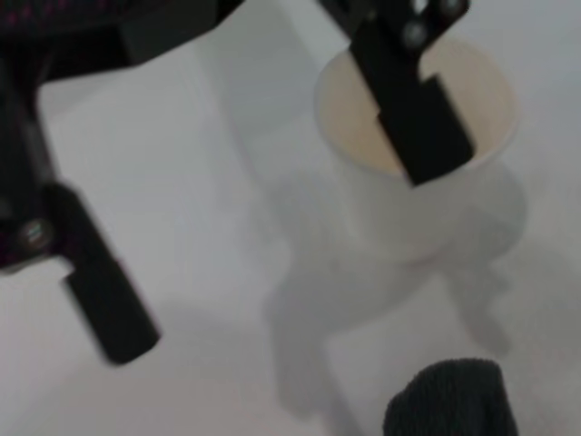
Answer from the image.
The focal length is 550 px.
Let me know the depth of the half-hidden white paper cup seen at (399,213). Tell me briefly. The half-hidden white paper cup seen at (399,213) sits about 21.7 cm away.
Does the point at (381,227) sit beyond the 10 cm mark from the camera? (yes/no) yes
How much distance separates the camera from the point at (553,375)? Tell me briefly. 23.1 cm, roughly.
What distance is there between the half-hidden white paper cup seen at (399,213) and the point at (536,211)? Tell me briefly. About 9.4 cm.
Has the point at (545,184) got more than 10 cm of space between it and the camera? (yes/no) yes
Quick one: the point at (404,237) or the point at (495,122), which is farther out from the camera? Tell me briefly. The point at (404,237), it's more distant.
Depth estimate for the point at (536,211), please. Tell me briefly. 27.1 cm.
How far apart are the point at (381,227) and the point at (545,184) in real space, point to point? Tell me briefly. Looks like 10.2 cm.
